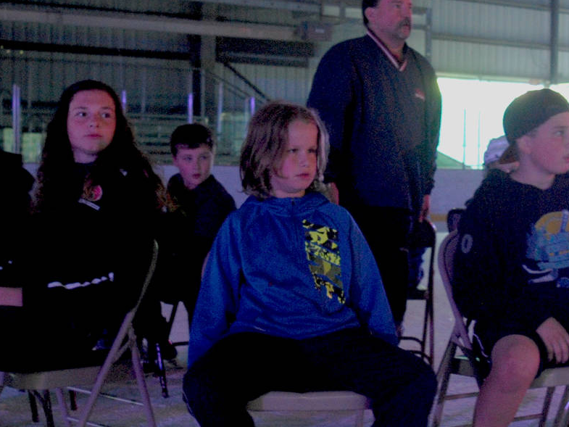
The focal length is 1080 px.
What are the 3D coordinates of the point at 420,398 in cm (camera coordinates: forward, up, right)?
(245, -42, 31)

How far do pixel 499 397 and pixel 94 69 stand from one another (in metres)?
16.5

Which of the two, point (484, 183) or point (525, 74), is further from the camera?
point (525, 74)

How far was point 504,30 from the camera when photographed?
23.0 m

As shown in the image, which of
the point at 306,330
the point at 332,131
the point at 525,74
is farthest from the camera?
the point at 525,74

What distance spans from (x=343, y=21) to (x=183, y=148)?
15.9m

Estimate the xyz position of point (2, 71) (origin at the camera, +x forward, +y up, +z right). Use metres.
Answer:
(17.86, 2.32, -4.59)

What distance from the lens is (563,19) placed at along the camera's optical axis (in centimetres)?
2396

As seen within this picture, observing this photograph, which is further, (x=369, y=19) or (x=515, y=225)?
(x=369, y=19)

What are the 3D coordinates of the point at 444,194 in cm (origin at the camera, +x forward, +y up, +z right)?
(1645, 29, 245)

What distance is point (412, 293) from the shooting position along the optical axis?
4.04 m

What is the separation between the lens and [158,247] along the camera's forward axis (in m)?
2.88

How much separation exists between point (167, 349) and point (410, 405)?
1.50 meters

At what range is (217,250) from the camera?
2.70 m

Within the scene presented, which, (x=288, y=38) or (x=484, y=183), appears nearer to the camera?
(x=484, y=183)

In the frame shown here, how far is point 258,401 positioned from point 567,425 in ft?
3.88

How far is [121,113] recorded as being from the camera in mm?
3053

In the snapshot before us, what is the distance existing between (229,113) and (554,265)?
1429 centimetres

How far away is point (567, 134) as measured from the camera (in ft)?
9.37

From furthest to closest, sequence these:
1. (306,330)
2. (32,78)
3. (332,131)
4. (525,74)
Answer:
(525,74) > (32,78) > (332,131) > (306,330)

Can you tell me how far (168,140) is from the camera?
679 inches

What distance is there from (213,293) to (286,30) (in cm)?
1660

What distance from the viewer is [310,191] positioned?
2.78 metres
